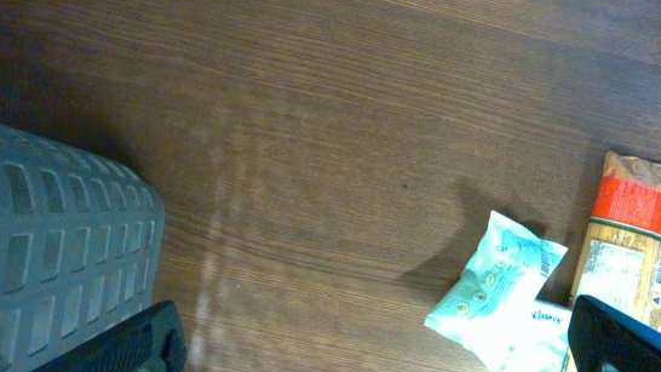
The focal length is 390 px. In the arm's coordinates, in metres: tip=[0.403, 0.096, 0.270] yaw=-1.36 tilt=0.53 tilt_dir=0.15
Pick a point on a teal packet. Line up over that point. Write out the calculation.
Teal packet: at (481, 313)
Spot straight below the gripper: (367, 238)
Gap right in the image ≈ 0.097 m
Gap up in the image ≈ -0.061 m
Image right, in the arm's axes = (cos(yaw), sin(yaw)) = (cos(-1.36), sin(-1.36)) = (0.209, -0.978)
Image up, in the arm's axes = (-sin(yaw), cos(yaw)) = (0.978, 0.209)
Move = gap right * image right + gap up * image up = 0.097 * (0.209, -0.978) + (-0.061) * (0.978, 0.209) = (-0.039, -0.108) m
Goal = tip + move = (0.403, 0.096) + (-0.039, -0.108) = (0.364, -0.012) m
Distance to move = sqrt((-0.039)^2 + (-0.108)^2) = 0.115 m
Lined up before moving (within 0.02 m)? 0.115 >= 0.02, so no
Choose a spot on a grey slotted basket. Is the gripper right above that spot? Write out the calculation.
Grey slotted basket: at (78, 215)
Spot straight below the gripper: (367, 238)
Gap right in the image ≈ -0.168 m
Gap up in the image ≈ 0.023 m
Image right, in the arm's axes = (cos(yaw), sin(yaw)) = (cos(-1.36), sin(-1.36)) = (0.209, -0.978)
Image up, in the arm's axes = (-sin(yaw), cos(yaw)) = (0.978, 0.209)
Move = gap right * image right + gap up * image up = -0.168 * (0.209, -0.978) + 0.023 * (0.978, 0.209) = (-0.013, 0.169) m
Goal = tip + move = (0.403, 0.096) + (-0.013, 0.169) = (0.390, 0.265) m
Distance to move = sqrt((-0.013)^2 + 0.169^2) = 0.169 m
Lined up (within 0.02 m)? 0.169 >= 0.02, so no
